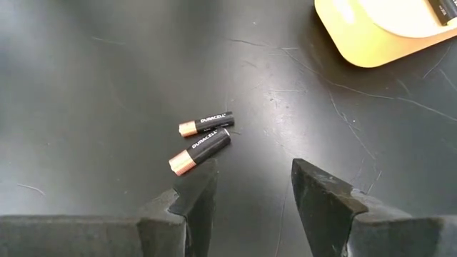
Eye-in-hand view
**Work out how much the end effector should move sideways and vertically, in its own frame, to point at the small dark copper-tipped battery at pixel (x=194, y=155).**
left by 3.7 centimeters, then down by 2.3 centimeters

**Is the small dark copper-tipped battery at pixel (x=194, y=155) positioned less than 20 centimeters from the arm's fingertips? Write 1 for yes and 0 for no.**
1

